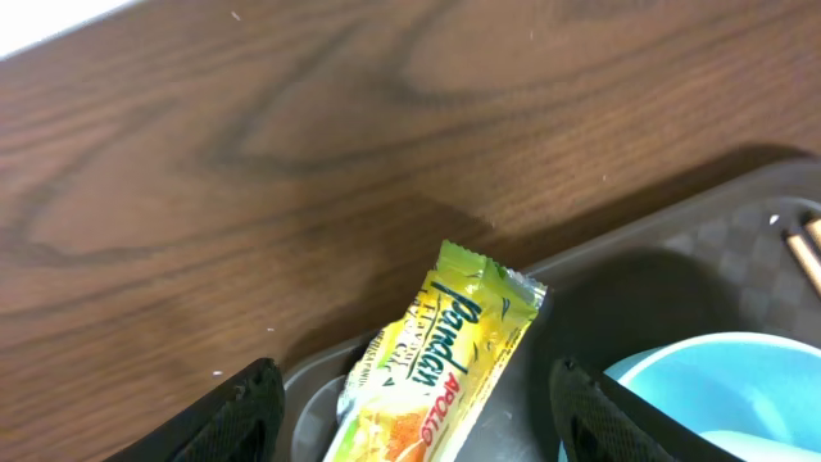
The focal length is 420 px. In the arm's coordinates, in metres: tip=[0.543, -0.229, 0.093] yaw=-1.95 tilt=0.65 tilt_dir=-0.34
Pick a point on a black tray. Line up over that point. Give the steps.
Black tray: at (713, 232)
Spot straight below the gripper: (416, 353)
Error right in the picture ≈ 0.134 m
Error up in the picture ≈ 0.052 m
Picture right, in the arm's axes = (cos(yaw), sin(yaw)) = (cos(-1.95), sin(-1.95)) = (-0.370, -0.929)
Picture up, in the arm's axes = (-sin(yaw), cos(yaw)) = (0.929, -0.370)
Move = error right × picture right + error up × picture up = 0.134 × (-0.370, -0.929) + 0.052 × (0.929, -0.370) = (-0.001, -0.144) m
Goal = tip + move = (0.543, -0.229) + (-0.001, -0.144) = (0.542, -0.373) m
Length of the move = √((-0.001)² + (-0.144)²) = 0.144 m
Lined up to begin with (within 0.02 m)? 0.144 ≥ 0.02, so no
